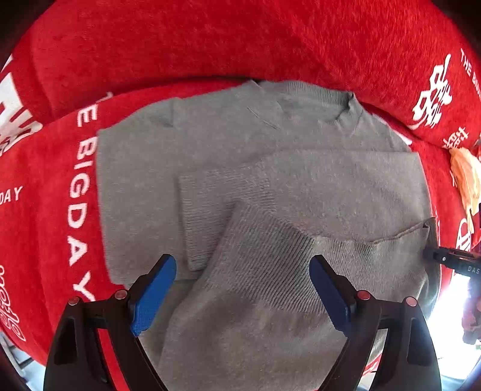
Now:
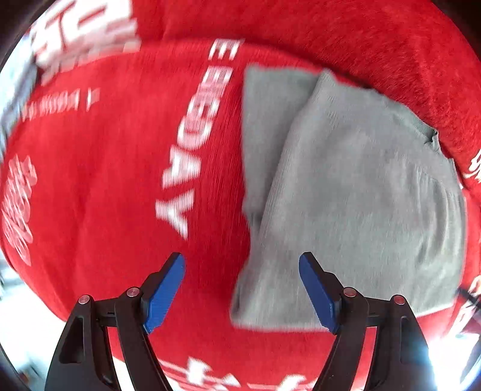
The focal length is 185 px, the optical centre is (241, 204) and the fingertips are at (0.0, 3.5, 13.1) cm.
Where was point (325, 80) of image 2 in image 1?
[177, 103]
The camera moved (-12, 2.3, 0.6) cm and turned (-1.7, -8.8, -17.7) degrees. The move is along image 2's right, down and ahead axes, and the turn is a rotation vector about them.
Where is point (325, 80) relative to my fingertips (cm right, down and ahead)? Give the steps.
Match in image 1: (177, 103)
Lens distortion: too large to triangulate
Depth by eye ~ 17.2 cm
Right of the camera ~ 10.2 cm
Down from the camera ~ -15.2 cm
Offset = (right, down, depth) - fingertips = (10.2, -15.2, 17.2) - (0.0, 3.5, 13.1) = (10.2, -18.7, 4.1) cm
Would the fingertips close on that exact spot? no
